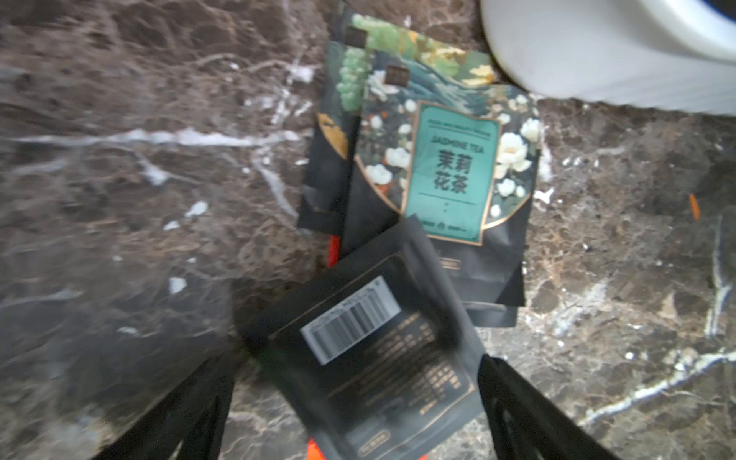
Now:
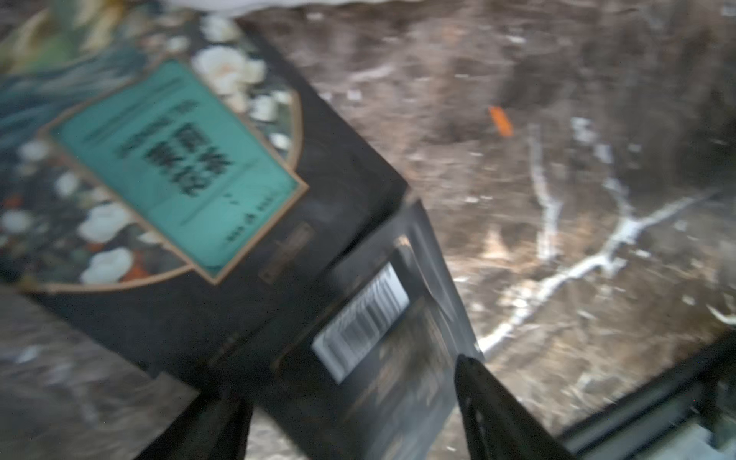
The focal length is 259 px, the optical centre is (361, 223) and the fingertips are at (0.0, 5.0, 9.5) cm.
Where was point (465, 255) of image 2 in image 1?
[643, 307]
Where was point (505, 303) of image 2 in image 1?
[667, 362]
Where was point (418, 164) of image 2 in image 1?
[626, 223]
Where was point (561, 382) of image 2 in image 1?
out of view
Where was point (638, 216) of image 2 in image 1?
out of view
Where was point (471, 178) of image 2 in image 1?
[662, 245]
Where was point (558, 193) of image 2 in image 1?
[727, 278]
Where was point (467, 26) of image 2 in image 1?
[683, 130]
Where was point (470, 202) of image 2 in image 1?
[657, 264]
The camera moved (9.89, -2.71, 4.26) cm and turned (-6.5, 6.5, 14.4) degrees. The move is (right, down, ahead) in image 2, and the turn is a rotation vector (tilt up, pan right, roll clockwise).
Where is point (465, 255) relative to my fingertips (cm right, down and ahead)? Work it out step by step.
Same point in image 1: (643, 307)
Lens distortion: small
Without the rotation = (643, 307) rotated by (6.5, -6.5, -14.4) degrees = (589, 209)
Shift in x = 589 − 465 = 124 px
Pixels from centre = 589 − 361 = 228 px
Depth = (focal length × move right − pixels from centre × move ahead) / shift = (259 × 9.89 − 228 × 4.26) / 124 = (2561.51 − 971.28) / 124 = 1590.23 / 124 = 12.8 cm
Right of the camera = (x − centre x) × depth / focal length = (465 − 361) × 12.8 / 259 = 5.1 cm
Down from the camera = (y − centre y) × depth / focal length = (255 − 223) × 12.8 / 259 = 1.6 cm
Offset = (right, down, depth) − fingertips = (5.1, 1.6, 12.8) − (0.0, 5.0, 9.5) = (5.1, -3.4, 3.3) cm
Would the fingertips close on that exact spot? no
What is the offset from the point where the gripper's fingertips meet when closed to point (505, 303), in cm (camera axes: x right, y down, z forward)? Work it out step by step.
Same point in image 1: (667, 362)
Lens distortion: small
Without the rotation = (667, 362) rotated by (6.5, -6.5, -14.4) degrees = (613, 249)
Shift in x = 613 − 505 = 108 px
Pixels from centre = 613 − 361 = 252 px
Depth = (focal length × move right − pixels from centre × move ahead) / shift = (259 × 9.89 − 252 × 4.26) / 108 = (2561.51 − 1073.52) / 108 = 1487.99 / 108 = 13.8 cm
Right of the camera ≈ 7.7 cm
Down from the camera ≈ 4.0 cm
Offset = (right, down, depth) − fingertips = (7.7, 4.0, 13.8) − (0.0, 5.0, 9.5) = (7.7, -1.0, 4.3) cm
Would the fingertips close on that exact spot? no
